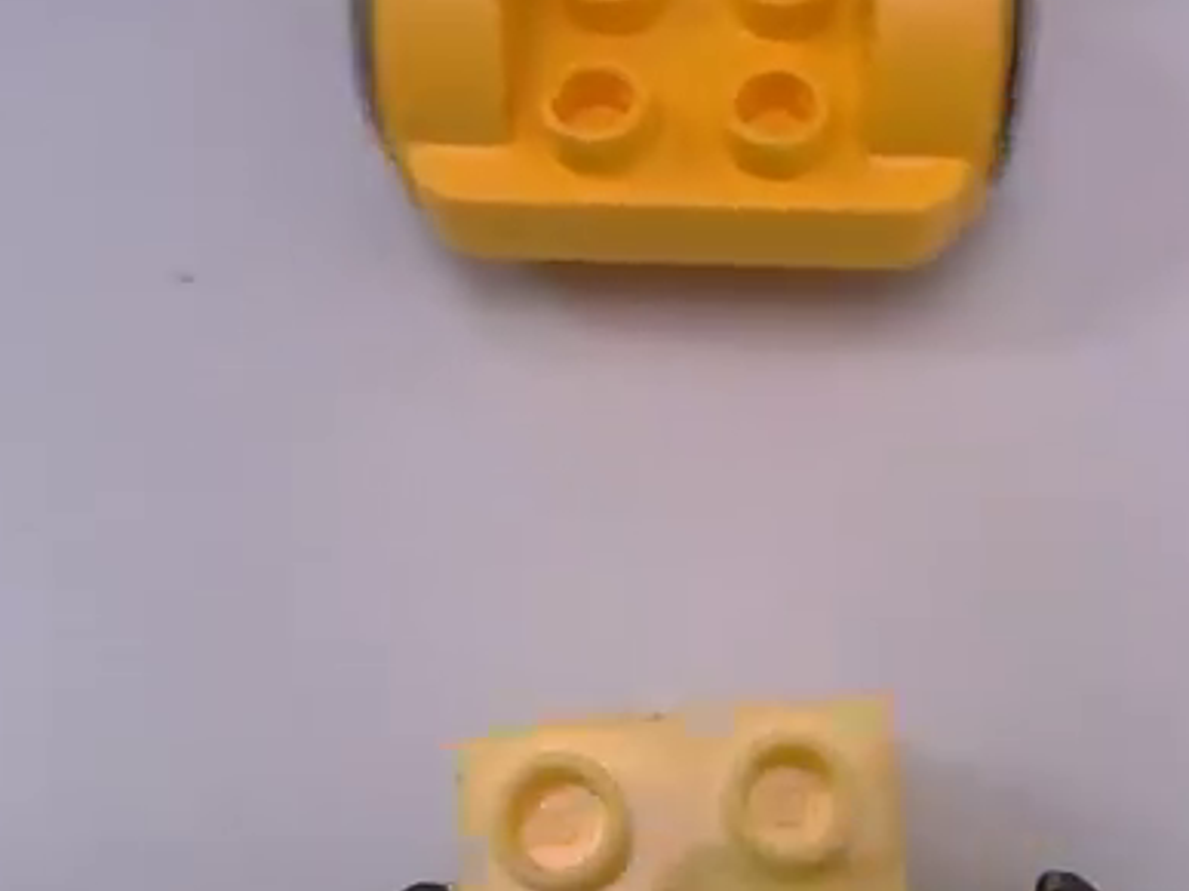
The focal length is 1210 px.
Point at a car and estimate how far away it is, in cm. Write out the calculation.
Location: (689, 47)
Edge pixels: (354, 12), (1021, 12)
Apparent size = 1021 - 354 = 667 px
True size: about 5.8 cm
Depth = focal length * true size / apparent size = 1210 * 5.8 / 667 = 10.5 cm
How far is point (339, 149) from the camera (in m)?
0.13
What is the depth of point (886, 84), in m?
0.10
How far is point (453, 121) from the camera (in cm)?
10.6
